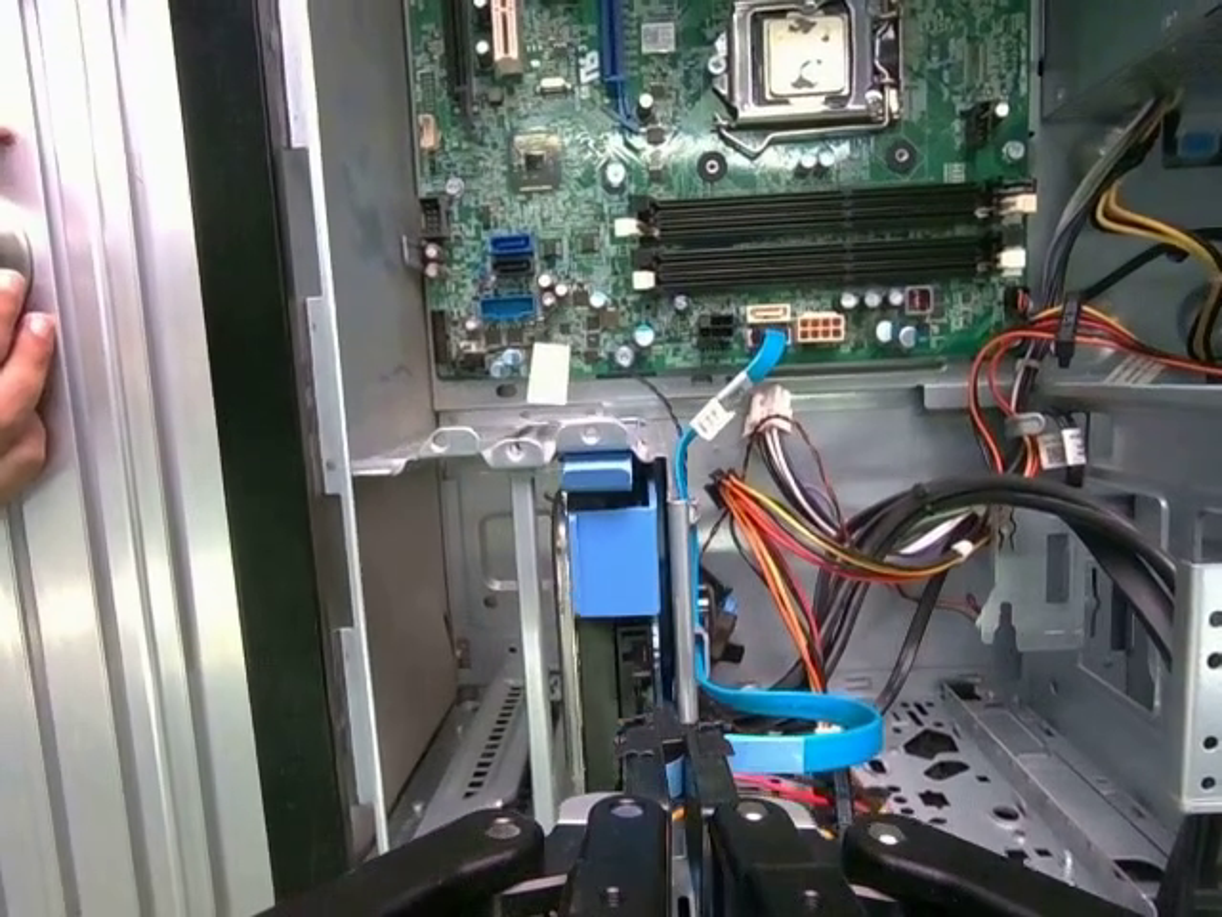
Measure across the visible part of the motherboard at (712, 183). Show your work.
True span ≈ 24.7 cm
Opposite edges: (421, 189), (1028, 178)
Span in the image = √((1028 - 421)² + (189 - 178)²) = 607 px
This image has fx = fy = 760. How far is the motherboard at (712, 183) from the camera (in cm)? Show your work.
Depth = focal length · true span / span in the image = 760 · 24.7 / 607 = 30.9 cm
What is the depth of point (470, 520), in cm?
34.6
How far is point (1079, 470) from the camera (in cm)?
27.1
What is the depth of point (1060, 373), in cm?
28.9
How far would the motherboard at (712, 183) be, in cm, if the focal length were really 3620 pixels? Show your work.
Depth = focal length · true span / span in the image = 3620 · 24.7 / 607 = 147.3 cm
